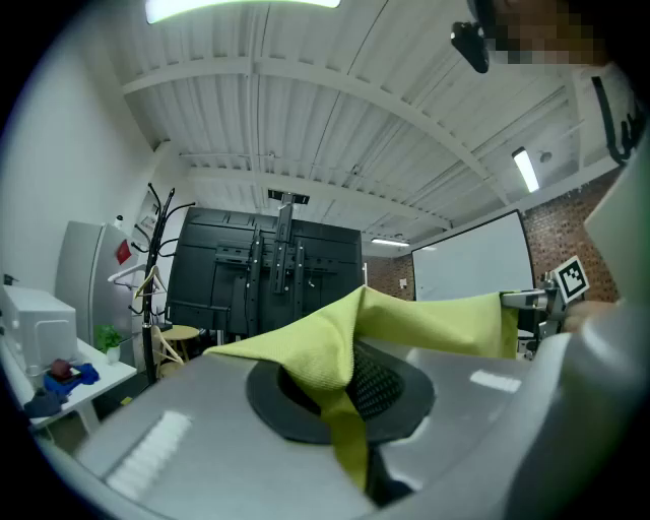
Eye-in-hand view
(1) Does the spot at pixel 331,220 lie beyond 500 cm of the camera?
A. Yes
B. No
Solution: B
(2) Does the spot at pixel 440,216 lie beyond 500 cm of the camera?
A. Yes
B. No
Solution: B
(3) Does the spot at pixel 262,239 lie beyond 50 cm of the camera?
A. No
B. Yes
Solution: B
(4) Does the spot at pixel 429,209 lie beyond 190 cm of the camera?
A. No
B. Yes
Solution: B
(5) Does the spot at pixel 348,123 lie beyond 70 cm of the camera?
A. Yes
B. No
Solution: A
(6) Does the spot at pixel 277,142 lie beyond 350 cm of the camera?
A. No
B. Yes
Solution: A
